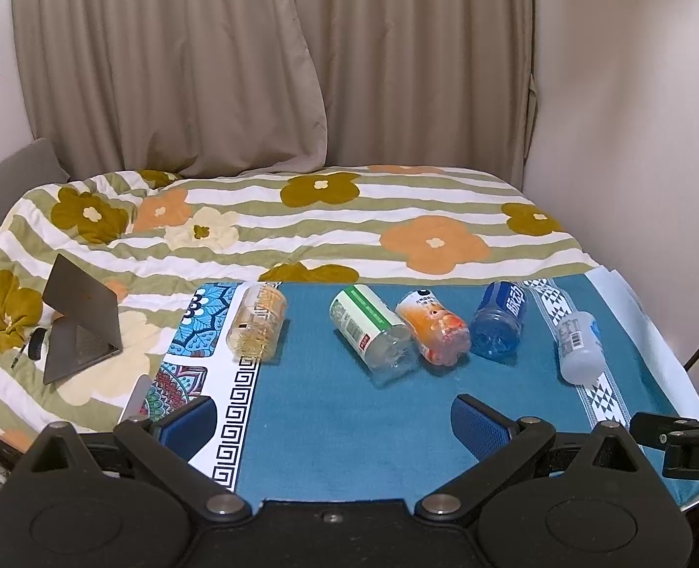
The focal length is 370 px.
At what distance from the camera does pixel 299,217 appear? Depth: 108.3 cm.
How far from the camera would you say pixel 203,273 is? It's roughly 87.5 cm from the lens.
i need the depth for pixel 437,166 I'd say 153.2 cm.
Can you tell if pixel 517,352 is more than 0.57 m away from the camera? no
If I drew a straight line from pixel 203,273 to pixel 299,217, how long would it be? They're about 34.8 cm apart.
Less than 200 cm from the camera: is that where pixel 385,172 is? yes
